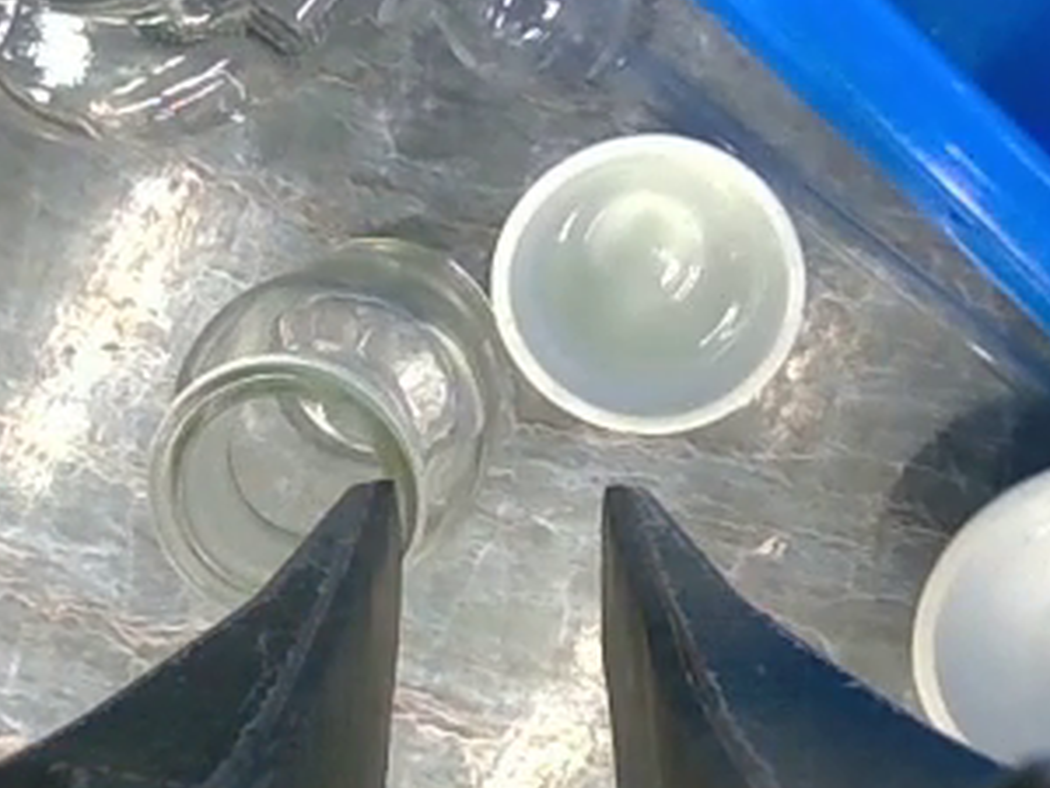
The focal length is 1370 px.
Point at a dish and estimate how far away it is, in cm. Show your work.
Position in the image: (649, 281)
Edge pixels: (491, 285), (806, 285)
Span in pixels = 806 − 491 = 315 px
True span ≈ 4.6 cm
Depth = focal length × true span ÷ span in pixels = 1370 × 4.6 ÷ 315 = 20.0 cm
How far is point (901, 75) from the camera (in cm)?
14.7
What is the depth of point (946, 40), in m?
0.223
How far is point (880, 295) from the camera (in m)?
0.237
